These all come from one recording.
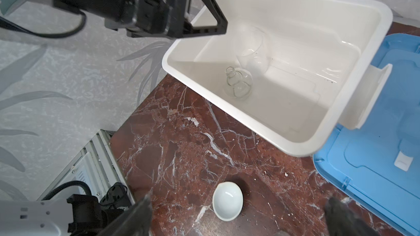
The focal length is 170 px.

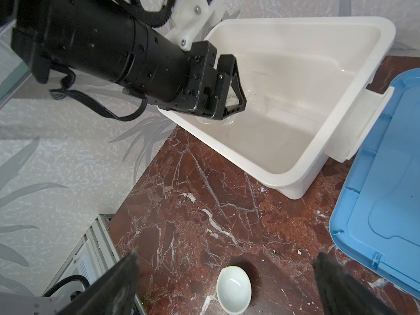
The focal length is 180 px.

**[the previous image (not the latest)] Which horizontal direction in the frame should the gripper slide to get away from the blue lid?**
left

